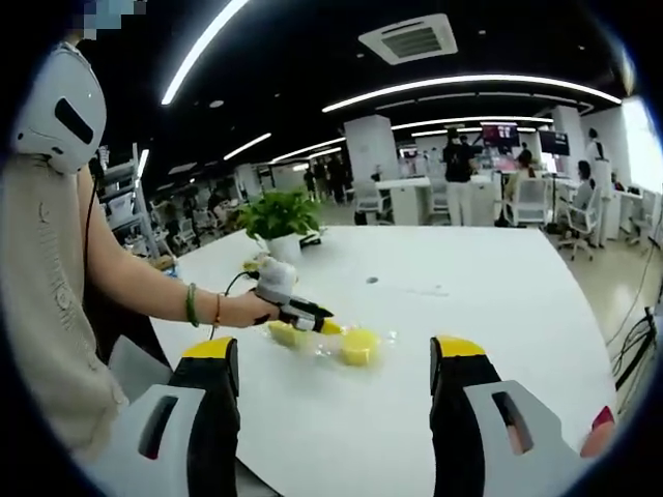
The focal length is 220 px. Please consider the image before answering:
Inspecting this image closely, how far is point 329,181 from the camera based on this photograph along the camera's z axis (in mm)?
5234

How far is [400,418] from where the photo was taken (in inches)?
9.53

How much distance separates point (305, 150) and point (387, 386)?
18.283ft

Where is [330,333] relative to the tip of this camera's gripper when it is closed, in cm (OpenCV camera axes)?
(-1.5, 12.2, 28.2)

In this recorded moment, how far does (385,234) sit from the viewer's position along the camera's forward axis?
107.8 centimetres

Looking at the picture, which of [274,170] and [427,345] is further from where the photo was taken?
[274,170]

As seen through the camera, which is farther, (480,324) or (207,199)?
(207,199)

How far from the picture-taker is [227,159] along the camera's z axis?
5001 mm

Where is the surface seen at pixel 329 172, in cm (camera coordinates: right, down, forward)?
(-7.3, -177.0, 518.6)

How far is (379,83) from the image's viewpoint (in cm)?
304.9

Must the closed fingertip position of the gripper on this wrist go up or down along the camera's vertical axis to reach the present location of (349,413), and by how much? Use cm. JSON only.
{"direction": "down", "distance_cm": 21.4}

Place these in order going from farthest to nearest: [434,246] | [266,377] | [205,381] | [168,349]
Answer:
[434,246] > [168,349] > [266,377] > [205,381]

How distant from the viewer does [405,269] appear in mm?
696

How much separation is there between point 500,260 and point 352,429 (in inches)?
26.85

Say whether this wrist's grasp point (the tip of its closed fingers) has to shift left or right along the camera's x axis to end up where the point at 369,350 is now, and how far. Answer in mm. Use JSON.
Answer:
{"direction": "right", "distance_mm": 55}

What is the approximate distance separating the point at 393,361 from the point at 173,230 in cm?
606.0

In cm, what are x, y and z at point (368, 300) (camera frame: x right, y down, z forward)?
(9.6, 15.3, 57.7)

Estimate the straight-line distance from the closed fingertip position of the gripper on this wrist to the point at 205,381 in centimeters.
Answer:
8.9

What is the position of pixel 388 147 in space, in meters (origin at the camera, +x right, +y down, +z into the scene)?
(1.541, -2.670, 5.488)

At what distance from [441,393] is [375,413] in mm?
291

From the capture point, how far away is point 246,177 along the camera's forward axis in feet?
17.204

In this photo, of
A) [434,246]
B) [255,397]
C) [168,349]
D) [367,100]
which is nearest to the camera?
[255,397]

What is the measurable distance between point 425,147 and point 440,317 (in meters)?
6.319

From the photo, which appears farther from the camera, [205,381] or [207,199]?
[207,199]

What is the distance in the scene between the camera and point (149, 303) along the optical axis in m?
0.249

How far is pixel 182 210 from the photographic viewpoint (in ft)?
15.493

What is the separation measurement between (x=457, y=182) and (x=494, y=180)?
2.662 ft
